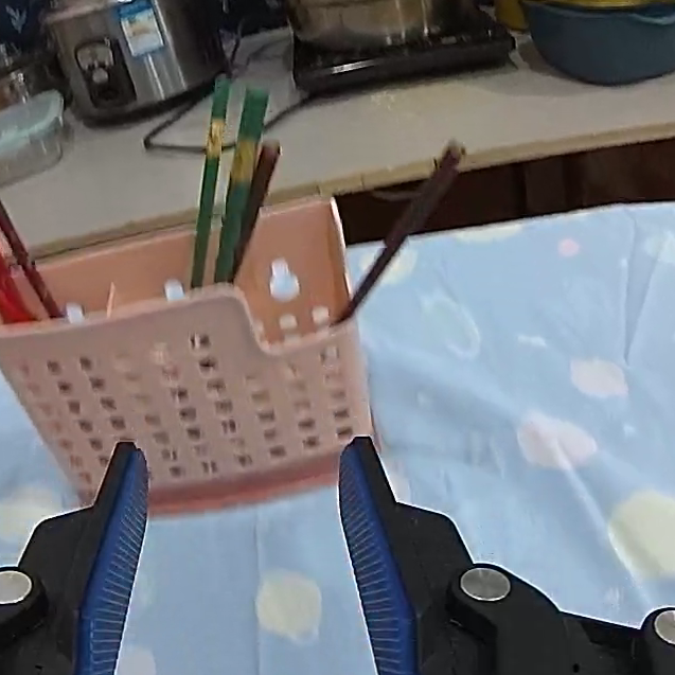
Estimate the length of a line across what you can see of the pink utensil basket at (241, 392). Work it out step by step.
Physical size ≈ 15.5 cm
Opposite edges: (148, 236), (210, 507)
Apparent size = √((210 - 148)² + (507 - 236)²) = 278 px
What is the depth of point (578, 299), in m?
0.42
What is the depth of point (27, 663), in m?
0.07
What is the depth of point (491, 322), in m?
0.43
